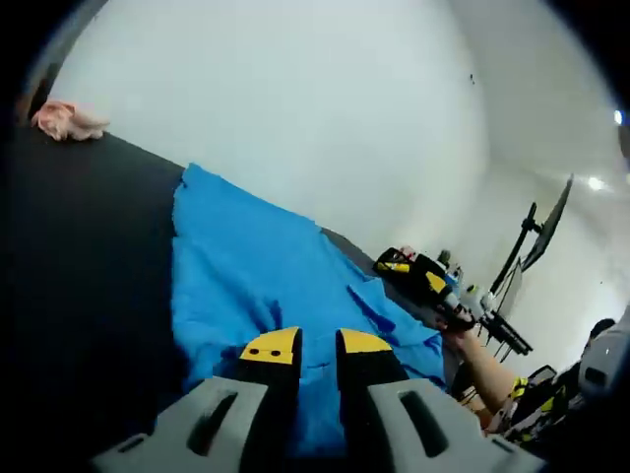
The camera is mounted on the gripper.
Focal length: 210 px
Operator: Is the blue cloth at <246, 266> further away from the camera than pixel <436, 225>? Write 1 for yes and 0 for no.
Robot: 0
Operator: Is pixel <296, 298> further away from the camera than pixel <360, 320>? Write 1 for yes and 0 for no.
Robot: 0
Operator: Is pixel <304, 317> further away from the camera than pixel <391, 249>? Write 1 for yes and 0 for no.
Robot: 0
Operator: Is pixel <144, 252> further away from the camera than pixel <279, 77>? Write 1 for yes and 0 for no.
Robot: 0
